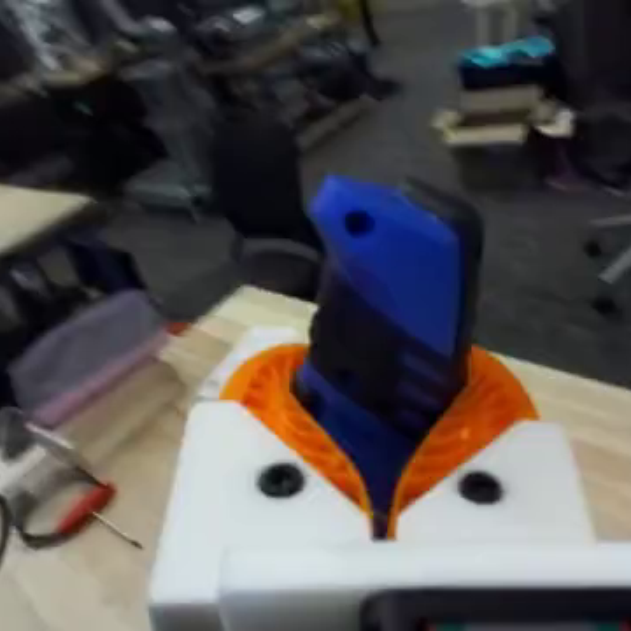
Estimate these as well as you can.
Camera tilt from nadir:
59 deg
